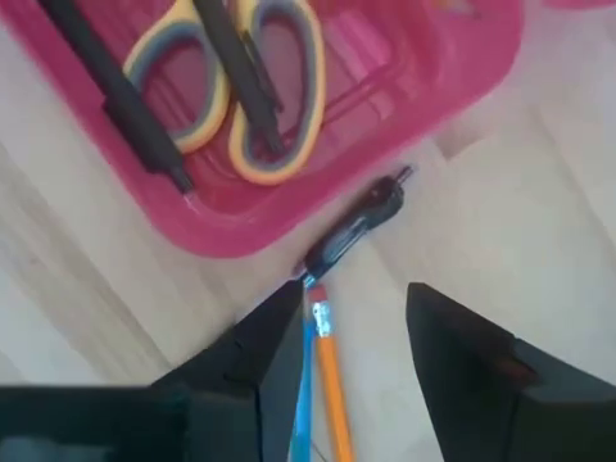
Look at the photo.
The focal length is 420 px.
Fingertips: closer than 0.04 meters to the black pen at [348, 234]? No
